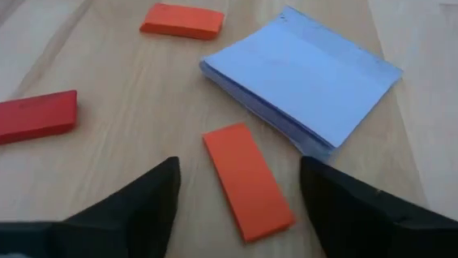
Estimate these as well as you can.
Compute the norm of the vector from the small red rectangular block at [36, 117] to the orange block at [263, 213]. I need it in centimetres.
approximately 9.0 cm
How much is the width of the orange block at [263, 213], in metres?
approximately 0.017 m
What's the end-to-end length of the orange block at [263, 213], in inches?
approximately 1.5 in
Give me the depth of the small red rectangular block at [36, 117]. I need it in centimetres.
approximately 9.8 cm
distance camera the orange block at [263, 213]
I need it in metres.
approximately 0.084 m
